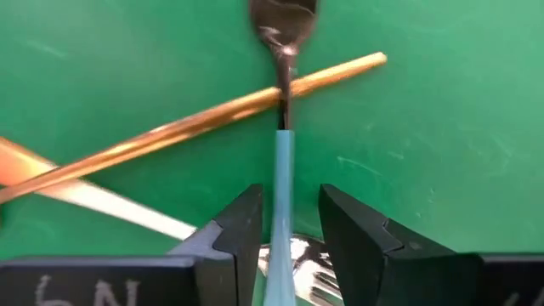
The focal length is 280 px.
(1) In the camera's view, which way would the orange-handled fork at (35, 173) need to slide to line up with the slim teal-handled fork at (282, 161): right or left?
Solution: right
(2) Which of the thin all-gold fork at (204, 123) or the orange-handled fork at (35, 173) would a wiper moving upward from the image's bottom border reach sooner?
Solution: the orange-handled fork
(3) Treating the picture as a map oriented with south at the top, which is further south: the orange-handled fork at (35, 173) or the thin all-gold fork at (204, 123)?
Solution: the thin all-gold fork
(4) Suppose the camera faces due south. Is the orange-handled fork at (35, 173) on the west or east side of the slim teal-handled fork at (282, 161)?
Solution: east
